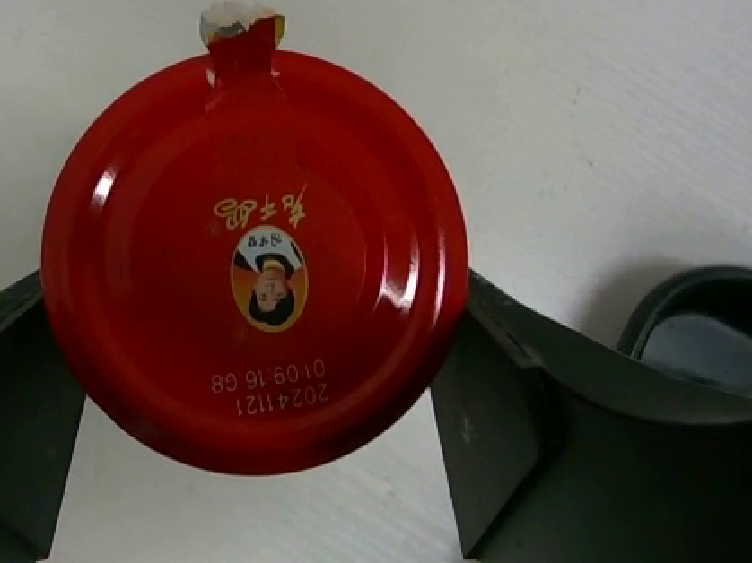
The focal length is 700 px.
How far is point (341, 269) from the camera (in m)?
0.107
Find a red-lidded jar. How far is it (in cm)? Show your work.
Pixel: (255, 268)
Opposite edges: (104, 112), (404, 411)
Span in pixels = sqrt((404 - 104)**2 + (411 - 112)**2) = 424 px
Physical span ~ 6.6 cm
Distance from the camera = focal length * physical span / span in pixels = 700 * 6.6 / 424 = 10.9 cm
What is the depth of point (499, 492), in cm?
9.7
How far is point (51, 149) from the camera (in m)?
0.246
